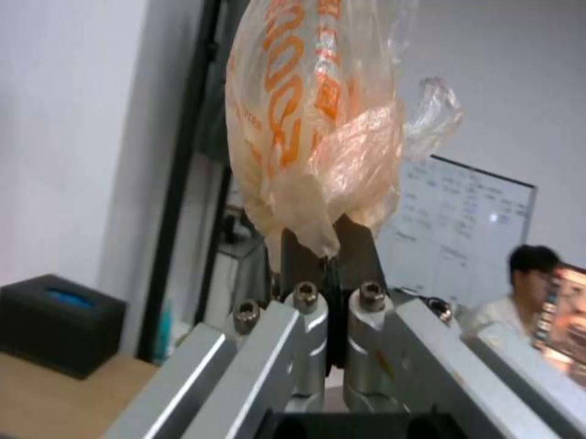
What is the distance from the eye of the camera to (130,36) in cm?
69.7

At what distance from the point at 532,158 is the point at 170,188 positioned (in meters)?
3.356

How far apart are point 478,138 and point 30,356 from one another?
333.4 centimetres

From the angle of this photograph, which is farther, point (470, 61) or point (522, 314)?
point (470, 61)

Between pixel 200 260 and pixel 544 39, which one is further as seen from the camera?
pixel 544 39

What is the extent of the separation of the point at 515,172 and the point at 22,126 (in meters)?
3.536

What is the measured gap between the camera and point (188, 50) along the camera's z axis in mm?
917

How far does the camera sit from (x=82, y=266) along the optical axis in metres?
0.718

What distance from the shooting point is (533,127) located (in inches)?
111.83

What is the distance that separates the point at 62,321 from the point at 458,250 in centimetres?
295.3

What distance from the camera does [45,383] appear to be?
0.563m

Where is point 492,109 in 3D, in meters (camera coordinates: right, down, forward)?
(1.915, -0.803, 2.844)

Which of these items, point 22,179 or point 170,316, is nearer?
point 22,179

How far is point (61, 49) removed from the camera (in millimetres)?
703

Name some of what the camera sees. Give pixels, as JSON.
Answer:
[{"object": "small clear bag", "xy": [306, 121]}]

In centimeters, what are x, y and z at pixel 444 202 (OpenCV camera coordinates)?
(140.2, -12.7, 276.3)

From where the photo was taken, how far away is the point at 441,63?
2.851m

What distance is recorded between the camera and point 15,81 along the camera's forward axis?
707 mm
